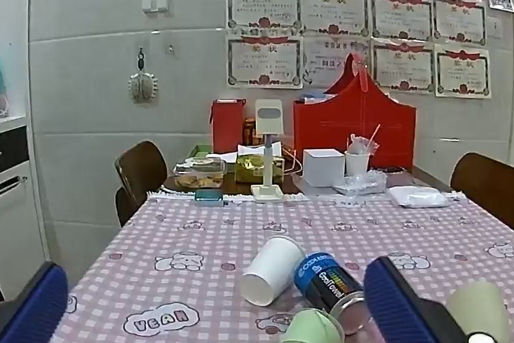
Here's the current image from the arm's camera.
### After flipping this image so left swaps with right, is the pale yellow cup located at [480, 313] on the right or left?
left

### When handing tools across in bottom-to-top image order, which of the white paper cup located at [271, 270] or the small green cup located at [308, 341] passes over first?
the small green cup

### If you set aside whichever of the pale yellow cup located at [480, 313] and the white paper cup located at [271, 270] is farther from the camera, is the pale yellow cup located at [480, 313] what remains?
yes

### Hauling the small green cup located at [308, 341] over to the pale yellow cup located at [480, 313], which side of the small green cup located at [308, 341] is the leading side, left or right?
right

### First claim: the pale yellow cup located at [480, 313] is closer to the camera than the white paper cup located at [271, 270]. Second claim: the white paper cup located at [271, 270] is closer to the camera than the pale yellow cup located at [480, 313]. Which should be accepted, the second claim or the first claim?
the first claim

